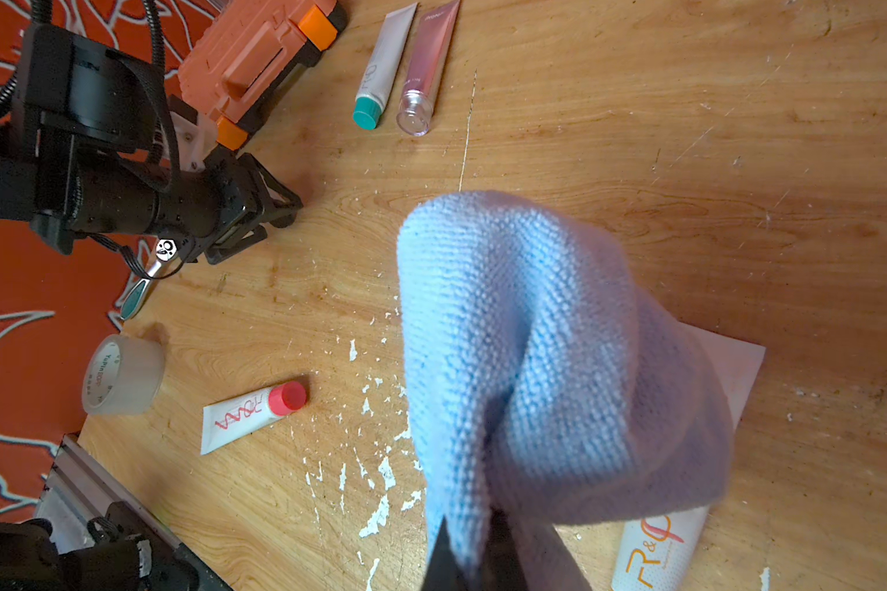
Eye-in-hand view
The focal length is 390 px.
[request] When passing the tape roll over to the tube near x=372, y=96, does the object travel rightward in the photo?
[reply] Yes
[request] In the camera image, which way does the gripper travel when it goes straight from the tube over to the tape roll: left or right?
[reply] Left
